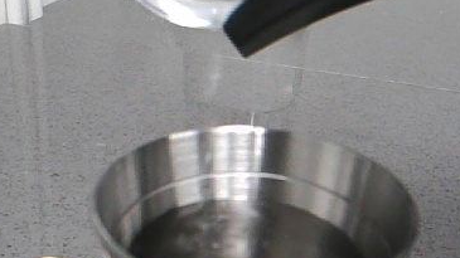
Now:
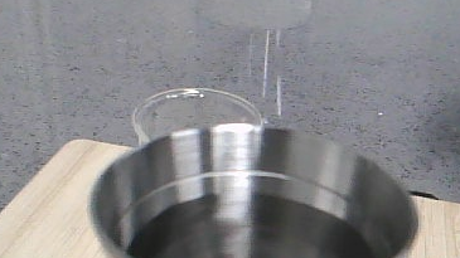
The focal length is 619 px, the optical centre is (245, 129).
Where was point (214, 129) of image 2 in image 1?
moved
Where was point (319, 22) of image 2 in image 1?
[285, 126]
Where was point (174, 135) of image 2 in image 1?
moved
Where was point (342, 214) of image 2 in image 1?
moved
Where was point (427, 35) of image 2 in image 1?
[382, 142]
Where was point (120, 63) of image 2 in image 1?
[96, 169]
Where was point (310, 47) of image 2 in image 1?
hidden
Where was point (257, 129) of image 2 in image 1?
moved
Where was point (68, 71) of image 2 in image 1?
[48, 177]
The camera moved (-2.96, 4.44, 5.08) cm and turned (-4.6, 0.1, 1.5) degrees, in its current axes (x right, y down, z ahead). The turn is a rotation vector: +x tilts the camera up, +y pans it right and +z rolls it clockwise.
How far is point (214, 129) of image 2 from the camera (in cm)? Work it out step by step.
Match in image 1: it moved, so can't triangulate
Depth ≈ 11.1 cm
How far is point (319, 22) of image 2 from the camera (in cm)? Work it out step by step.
Match in image 1: (285, 126)
Lens distortion: small
Corrected for the turn = (285, 126) rotated by (4.6, -0.1, -1.5) degrees = (283, 75)
Disparity in y = 75 - 22 = 53 px
Pixels from centre = 75 - 129 = -54 px
Depth = (focal length × move down - pixels from centre × move ahead) / disparity = (619 × 4.44 - (-54) × 5.08) / 53 = (2748.36 - (-274.32)) / 53 = 3022.68 / 53 = 57.0 cm
